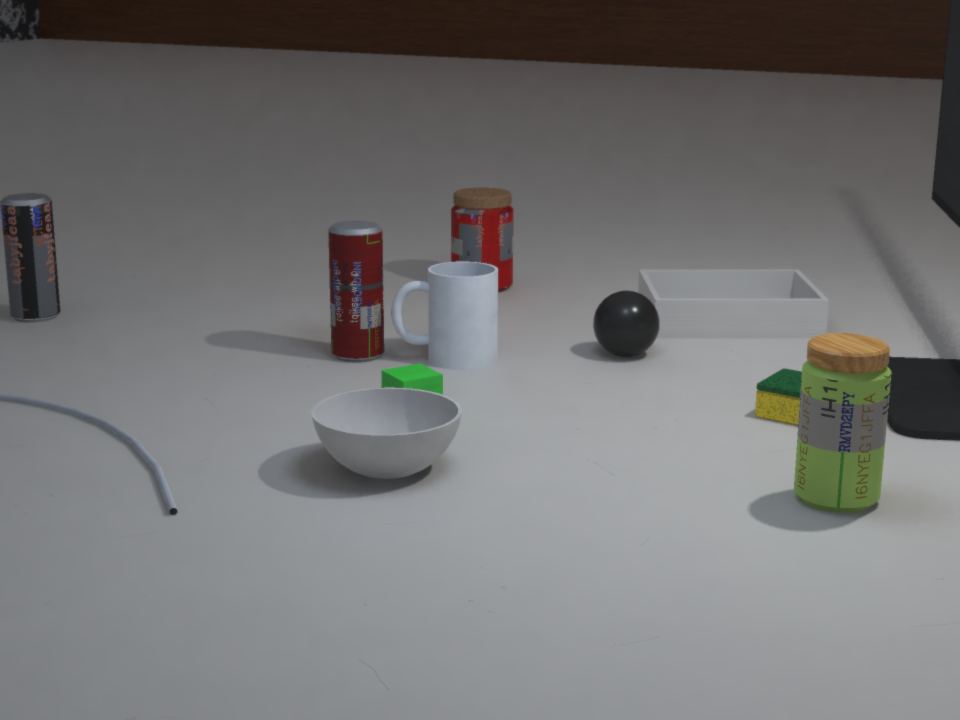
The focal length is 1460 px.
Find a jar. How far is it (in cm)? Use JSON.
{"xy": [484, 230], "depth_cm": 169.6}
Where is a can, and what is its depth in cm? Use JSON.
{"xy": [356, 290], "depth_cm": 142.8}
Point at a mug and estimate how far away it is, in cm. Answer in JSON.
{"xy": [456, 315], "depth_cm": 141.4}
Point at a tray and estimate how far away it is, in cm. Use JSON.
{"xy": [735, 312], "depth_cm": 153.6}
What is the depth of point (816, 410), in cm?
107.0
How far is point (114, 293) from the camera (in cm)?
171.8
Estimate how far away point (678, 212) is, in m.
2.220
